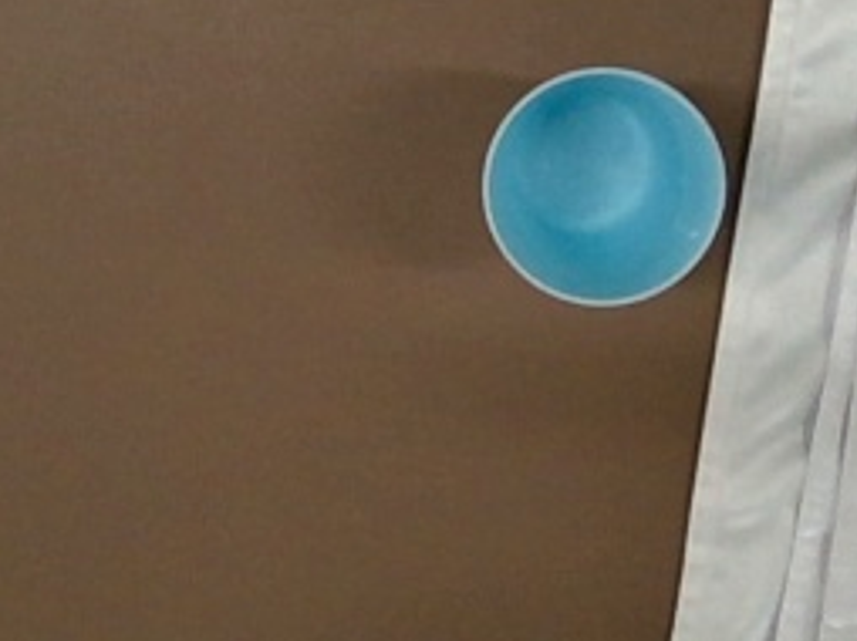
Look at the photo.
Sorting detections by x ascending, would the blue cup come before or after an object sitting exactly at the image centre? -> after
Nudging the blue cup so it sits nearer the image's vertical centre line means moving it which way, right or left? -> left
